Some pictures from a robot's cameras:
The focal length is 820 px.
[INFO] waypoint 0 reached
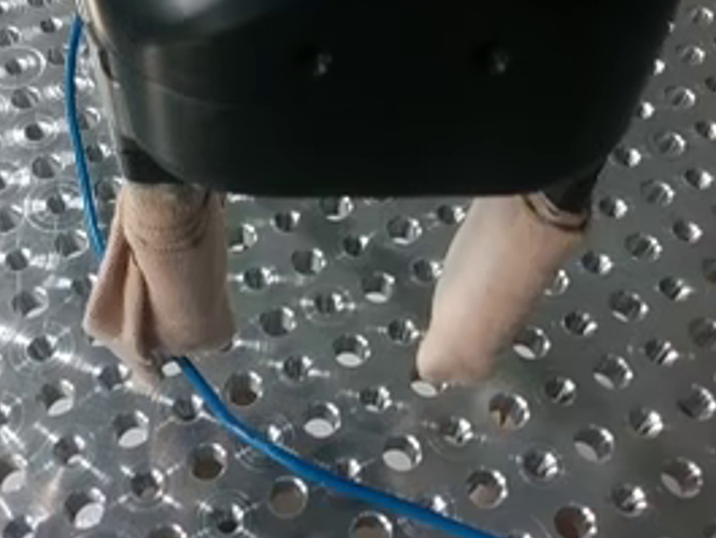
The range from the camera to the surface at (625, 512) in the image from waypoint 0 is 19 centimetres.
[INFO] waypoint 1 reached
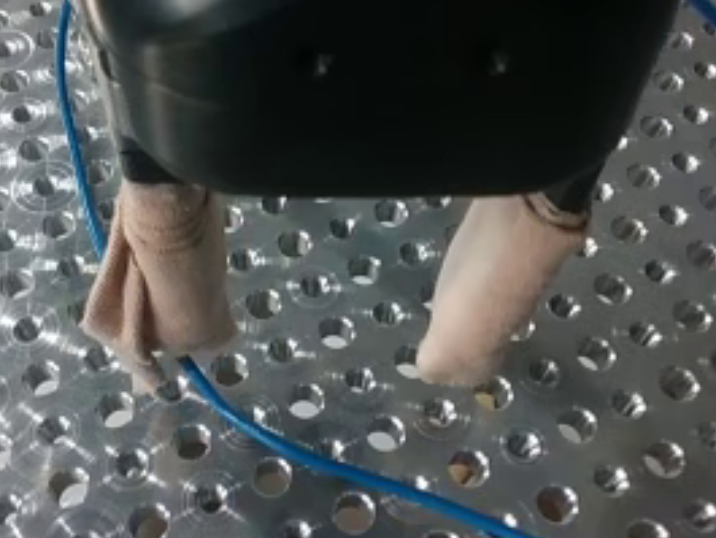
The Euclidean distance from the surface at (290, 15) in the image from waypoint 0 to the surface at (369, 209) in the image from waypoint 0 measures 15 centimetres.
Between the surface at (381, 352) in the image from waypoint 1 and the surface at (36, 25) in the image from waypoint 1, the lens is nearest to the surface at (381, 352) in the image from waypoint 1.
